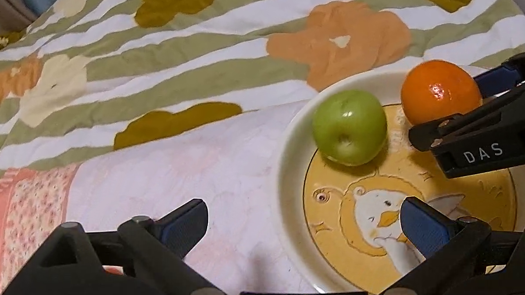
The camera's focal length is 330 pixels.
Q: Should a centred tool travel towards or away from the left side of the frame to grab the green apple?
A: away from
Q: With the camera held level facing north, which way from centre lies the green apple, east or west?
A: east
